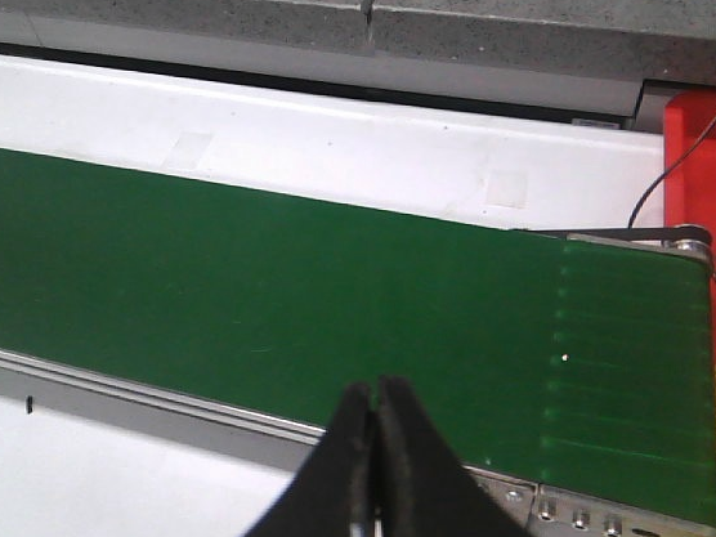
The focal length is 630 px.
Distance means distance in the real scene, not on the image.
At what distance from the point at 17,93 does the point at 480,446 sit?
56.7cm

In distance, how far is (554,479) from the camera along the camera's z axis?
0.285m

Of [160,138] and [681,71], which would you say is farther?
[160,138]

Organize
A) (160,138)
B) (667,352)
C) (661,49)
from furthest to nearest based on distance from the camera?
(160,138)
(661,49)
(667,352)

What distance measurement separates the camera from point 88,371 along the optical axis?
1.122 ft

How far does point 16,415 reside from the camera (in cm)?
40.9

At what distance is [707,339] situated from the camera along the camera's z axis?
322 millimetres

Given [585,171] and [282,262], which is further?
[585,171]

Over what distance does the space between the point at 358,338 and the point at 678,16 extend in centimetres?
34.4

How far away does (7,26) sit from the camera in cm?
64.4

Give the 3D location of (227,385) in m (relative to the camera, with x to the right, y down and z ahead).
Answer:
(-0.067, 0.060, 0.329)

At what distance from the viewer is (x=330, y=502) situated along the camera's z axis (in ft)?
0.245

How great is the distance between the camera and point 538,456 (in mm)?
292

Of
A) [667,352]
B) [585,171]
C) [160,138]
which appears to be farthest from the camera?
[160,138]

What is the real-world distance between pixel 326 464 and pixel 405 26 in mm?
473

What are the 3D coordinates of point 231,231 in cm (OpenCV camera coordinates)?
(-7.9, -2.3, 39.5)

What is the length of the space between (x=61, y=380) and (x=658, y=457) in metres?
0.306

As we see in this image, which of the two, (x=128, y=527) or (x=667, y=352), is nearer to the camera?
(x=667, y=352)

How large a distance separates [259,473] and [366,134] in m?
0.301

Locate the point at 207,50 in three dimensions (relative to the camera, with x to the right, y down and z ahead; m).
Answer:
(-0.140, -0.203, 0.595)

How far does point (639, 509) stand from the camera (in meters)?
0.274

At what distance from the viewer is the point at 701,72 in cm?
46.0
